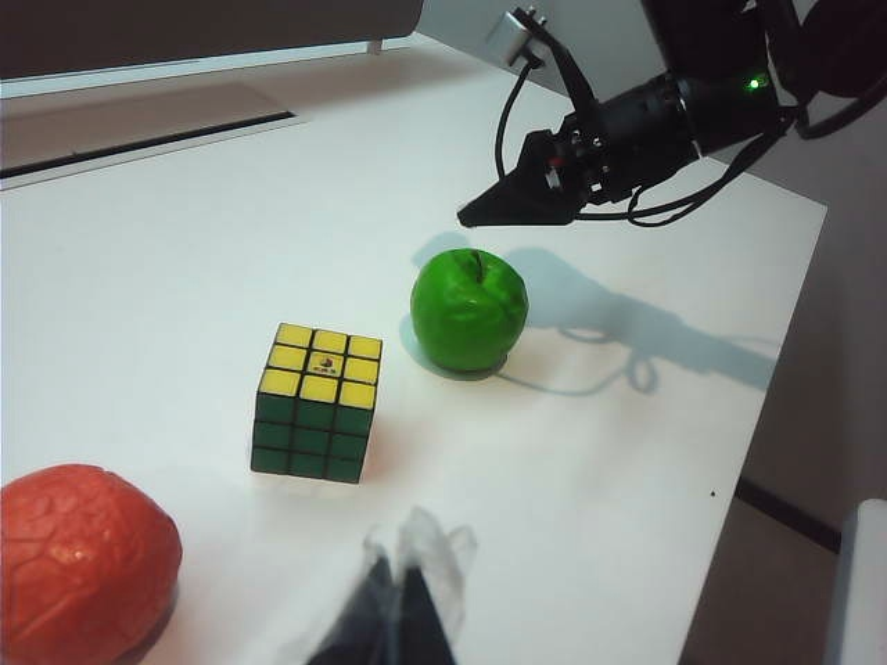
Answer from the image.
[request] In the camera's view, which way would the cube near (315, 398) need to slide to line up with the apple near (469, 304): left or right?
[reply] Right
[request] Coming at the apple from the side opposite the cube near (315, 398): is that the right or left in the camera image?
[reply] Right
